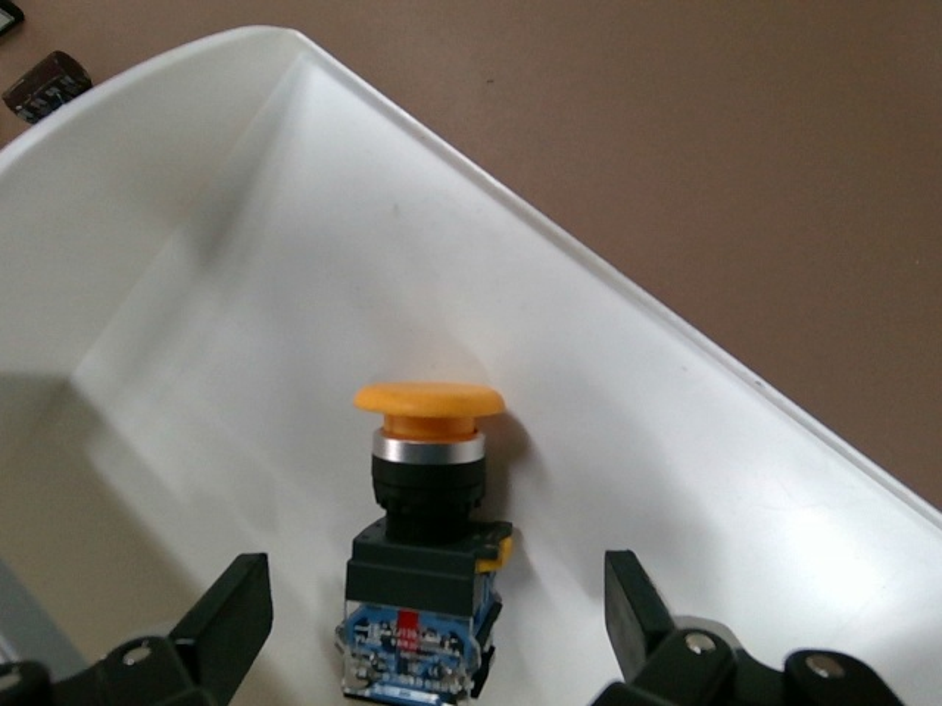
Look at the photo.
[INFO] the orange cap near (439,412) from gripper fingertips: 2 inches
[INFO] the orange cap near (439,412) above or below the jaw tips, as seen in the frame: above
